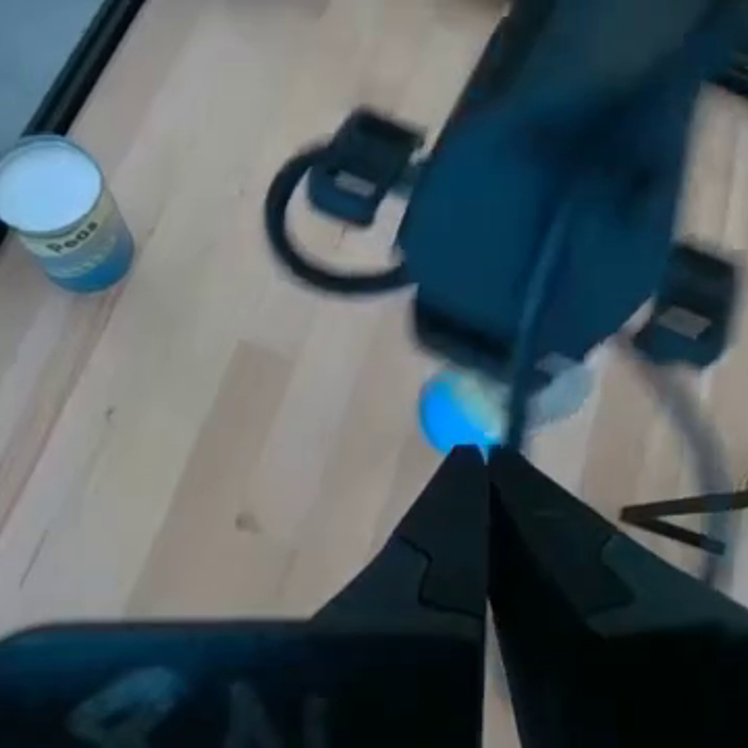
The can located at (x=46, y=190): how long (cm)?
10.9 centimetres.
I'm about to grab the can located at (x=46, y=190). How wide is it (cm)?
6.4 centimetres.
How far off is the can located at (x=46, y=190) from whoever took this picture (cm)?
42.3 centimetres.
